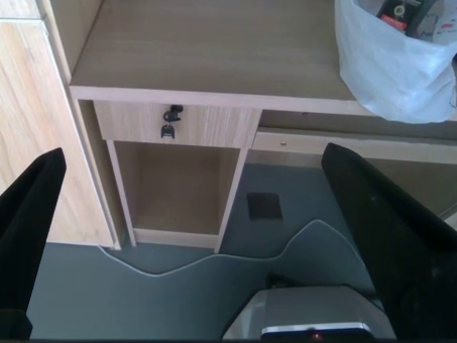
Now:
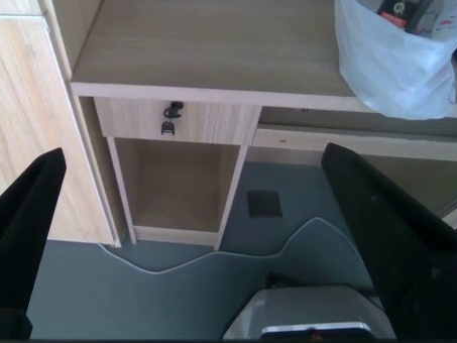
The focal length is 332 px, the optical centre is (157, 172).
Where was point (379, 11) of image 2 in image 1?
[379, 14]
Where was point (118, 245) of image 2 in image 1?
[118, 248]
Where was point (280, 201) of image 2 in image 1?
[281, 203]
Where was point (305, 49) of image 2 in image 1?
[305, 52]
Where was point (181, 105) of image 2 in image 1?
[180, 108]
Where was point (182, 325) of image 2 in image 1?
[182, 328]
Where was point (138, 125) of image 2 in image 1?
[138, 128]
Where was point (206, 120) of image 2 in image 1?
[206, 123]
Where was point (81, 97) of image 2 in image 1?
[80, 100]
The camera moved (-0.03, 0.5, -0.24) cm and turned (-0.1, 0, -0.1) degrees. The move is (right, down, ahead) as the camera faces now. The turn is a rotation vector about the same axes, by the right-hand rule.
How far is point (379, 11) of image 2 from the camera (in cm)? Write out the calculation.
In image 1: (379, 14)
Lens distortion: small
Without the rotation = (379, 14) rotated by (0.1, 0, 0.1) degrees = (379, 14)
Disparity in y = 14 - 11 = 3 px, too small to triangulate
Depth by eye ~ 56.4 cm
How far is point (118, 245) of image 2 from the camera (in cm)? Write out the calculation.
In image 1: (118, 248)
Lens distortion: small
Without the rotation = (118, 248) rotated by (0.1, 0, 0.1) degrees = (118, 247)
Disparity in y = 247 - 245 = 2 px, too small to triangulate
Depth by eye ~ 106.1 cm
